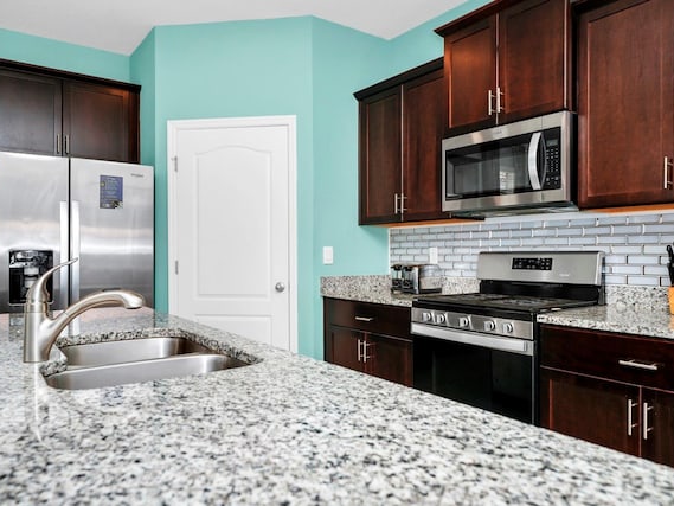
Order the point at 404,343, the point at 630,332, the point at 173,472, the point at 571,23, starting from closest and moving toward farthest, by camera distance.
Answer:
the point at 173,472, the point at 630,332, the point at 571,23, the point at 404,343

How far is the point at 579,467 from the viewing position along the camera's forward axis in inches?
23.8

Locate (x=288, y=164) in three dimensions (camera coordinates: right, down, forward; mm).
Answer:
(-322, -592, 3494)

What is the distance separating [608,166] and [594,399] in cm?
97

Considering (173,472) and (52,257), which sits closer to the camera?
(173,472)

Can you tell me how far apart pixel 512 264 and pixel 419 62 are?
161 centimetres

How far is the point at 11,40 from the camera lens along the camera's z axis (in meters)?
3.73

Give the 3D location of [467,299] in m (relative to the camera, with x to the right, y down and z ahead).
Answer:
(0.66, 0.23, 2.63)

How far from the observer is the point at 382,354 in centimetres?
302

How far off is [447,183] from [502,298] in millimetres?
688

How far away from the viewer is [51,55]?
3885 mm

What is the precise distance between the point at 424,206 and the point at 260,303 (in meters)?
1.26

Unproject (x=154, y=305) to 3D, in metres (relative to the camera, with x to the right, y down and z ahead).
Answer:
(-1.26, 0.36, 3.66)

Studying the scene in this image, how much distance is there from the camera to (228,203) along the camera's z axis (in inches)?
140

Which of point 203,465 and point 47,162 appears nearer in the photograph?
point 203,465

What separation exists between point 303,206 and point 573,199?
174 cm

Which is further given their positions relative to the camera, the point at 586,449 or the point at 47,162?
the point at 47,162

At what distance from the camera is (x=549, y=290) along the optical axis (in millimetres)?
2704

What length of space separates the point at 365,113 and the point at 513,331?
2.01 metres

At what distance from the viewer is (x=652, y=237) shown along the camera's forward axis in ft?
7.66

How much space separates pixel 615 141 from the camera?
2.17 meters

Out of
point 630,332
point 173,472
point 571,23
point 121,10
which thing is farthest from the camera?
point 121,10

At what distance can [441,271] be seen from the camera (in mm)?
3421
